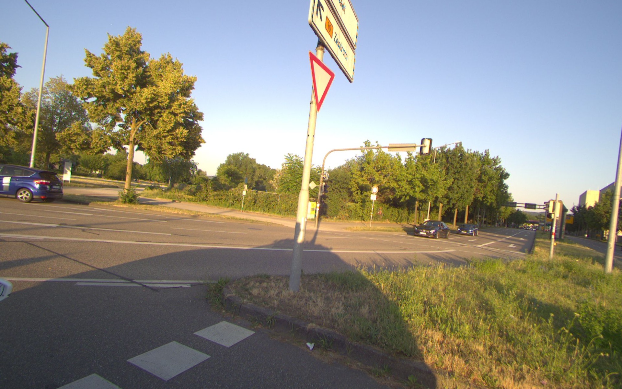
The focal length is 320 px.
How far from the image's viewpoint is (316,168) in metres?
33.7

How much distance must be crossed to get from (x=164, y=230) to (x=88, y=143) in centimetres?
1327

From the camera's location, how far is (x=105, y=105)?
20939mm

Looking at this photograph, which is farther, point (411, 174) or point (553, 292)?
point (411, 174)

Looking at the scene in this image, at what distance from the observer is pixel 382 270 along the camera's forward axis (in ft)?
27.9

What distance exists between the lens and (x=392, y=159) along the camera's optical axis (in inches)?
1432

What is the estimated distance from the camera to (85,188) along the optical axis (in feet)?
98.5

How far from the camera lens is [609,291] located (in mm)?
7668

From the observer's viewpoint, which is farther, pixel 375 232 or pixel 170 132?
pixel 375 232

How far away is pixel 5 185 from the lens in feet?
47.5

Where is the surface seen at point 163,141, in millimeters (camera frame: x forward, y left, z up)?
(19908, 9299, 3711)

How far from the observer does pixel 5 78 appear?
19424 mm

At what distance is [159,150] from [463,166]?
34.3 meters

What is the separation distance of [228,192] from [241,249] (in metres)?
22.9

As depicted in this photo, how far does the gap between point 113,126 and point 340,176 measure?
19.8 meters

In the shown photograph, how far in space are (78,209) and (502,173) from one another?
59.0 m

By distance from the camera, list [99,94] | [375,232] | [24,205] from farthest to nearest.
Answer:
[375,232] → [99,94] → [24,205]

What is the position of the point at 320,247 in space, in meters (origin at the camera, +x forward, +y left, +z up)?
(12.21, -0.30, -1.61)

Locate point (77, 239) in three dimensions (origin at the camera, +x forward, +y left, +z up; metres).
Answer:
(7.83, 5.75, -0.84)

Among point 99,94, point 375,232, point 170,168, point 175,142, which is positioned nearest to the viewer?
point 99,94

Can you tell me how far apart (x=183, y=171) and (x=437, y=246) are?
1605 inches

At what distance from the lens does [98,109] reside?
1877 centimetres
